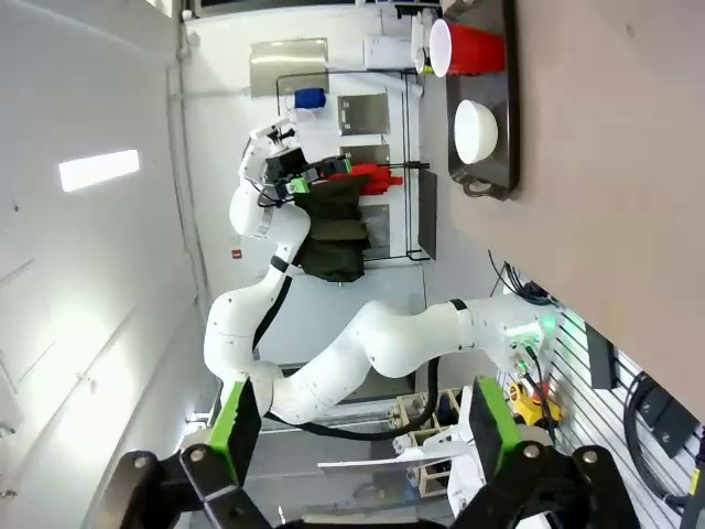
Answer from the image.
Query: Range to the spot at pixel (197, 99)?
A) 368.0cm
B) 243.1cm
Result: A) 368.0cm
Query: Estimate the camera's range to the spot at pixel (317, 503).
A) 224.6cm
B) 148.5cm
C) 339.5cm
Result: C) 339.5cm
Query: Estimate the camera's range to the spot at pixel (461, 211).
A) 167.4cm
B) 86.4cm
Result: B) 86.4cm
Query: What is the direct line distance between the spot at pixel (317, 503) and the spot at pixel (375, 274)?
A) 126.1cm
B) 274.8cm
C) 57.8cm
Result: B) 274.8cm
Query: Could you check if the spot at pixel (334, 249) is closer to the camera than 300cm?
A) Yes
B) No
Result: B) No
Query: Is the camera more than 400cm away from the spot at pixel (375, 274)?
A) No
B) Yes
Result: B) Yes
